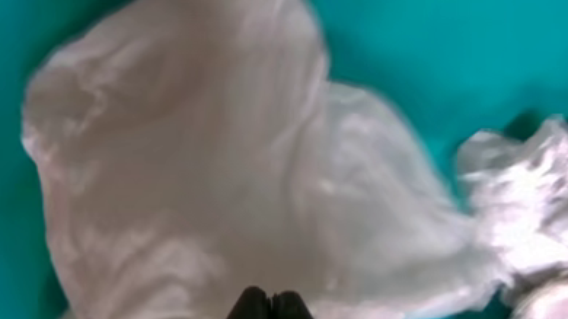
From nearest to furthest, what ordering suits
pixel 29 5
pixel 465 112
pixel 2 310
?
pixel 29 5, pixel 465 112, pixel 2 310

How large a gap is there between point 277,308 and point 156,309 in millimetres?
58

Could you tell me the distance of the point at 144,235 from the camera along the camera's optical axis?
0.131 meters

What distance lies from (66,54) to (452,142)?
0.116m

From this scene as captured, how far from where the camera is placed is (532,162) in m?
0.133

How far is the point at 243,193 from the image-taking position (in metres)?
0.132

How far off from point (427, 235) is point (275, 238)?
0.047 metres

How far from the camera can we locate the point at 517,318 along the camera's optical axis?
0.164 meters

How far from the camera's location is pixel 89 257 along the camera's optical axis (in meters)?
0.131

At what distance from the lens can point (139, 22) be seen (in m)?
0.123

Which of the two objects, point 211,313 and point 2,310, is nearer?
point 211,313

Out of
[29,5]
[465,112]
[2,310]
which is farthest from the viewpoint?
[2,310]

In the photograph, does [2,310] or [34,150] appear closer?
[34,150]

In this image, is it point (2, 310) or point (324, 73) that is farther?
point (2, 310)

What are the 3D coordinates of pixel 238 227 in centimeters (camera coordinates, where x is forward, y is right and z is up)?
(13.2, -1.3, -1.9)

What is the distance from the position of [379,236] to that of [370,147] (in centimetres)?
2.6

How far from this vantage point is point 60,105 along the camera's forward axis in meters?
0.127

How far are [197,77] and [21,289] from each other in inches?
4.13

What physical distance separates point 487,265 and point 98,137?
12.5 centimetres

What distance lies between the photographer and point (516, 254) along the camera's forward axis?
0.507 ft

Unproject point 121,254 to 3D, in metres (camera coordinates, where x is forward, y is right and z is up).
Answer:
(0.131, -0.045, -0.026)

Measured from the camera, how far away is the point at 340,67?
0.135 m

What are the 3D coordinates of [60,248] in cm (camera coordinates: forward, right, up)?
(13.2, -6.3, -2.5)
